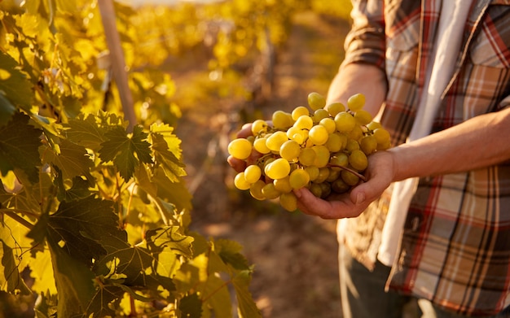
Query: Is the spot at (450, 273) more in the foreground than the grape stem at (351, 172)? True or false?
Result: false
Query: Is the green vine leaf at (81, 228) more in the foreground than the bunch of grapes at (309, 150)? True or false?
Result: true
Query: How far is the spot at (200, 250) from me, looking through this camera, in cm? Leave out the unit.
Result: 105.9
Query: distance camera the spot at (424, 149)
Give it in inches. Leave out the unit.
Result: 41.5
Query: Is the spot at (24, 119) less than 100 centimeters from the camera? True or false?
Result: true
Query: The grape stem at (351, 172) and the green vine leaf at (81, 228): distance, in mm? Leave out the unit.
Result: 373
